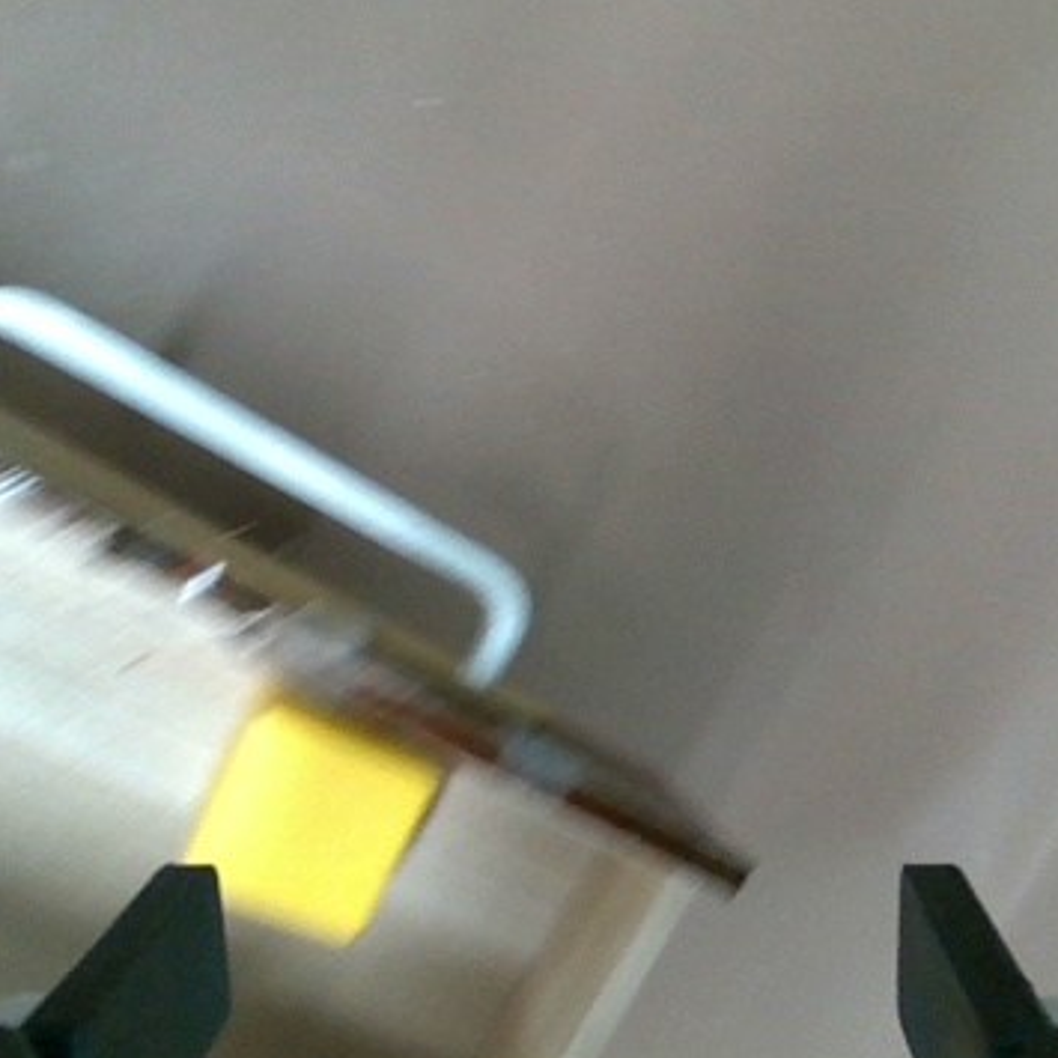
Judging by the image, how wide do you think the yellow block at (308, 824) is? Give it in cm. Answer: Approximately 5.1 cm
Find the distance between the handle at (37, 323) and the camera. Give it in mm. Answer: Approximately 295 mm
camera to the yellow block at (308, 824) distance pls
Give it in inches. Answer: Approximately 11.8 in
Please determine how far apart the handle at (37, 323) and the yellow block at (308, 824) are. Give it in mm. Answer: Approximately 147 mm
